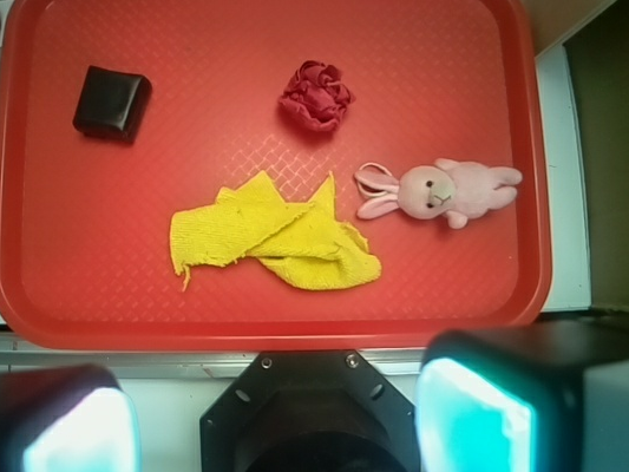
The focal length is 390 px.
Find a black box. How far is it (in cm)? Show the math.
Location: (111, 103)
Opposite edges: (102, 138), (121, 72)
Apparent span = sqrt((121 - 102)^2 + (138 - 72)^2) = 69 px
Real span: about 4.8 cm
Distance = focal length * real span / apparent span = 390 * 4.8 / 69 = 27.1 cm
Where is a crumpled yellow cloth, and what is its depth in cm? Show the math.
Location: (273, 237)
Opposite edges: (170, 230), (359, 231)
Apparent span = sqrt((359 - 170)^2 + (231 - 230)^2) = 189 px
Real span: about 13.2 cm
Distance = focal length * real span / apparent span = 390 * 13.2 / 189 = 27.2 cm
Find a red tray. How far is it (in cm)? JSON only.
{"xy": [276, 318], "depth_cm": 28.0}
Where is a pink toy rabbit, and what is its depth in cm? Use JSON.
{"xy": [440, 192], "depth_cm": 26.1}
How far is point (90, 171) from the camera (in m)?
0.284
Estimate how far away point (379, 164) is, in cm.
28.5
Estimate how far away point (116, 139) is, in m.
0.285
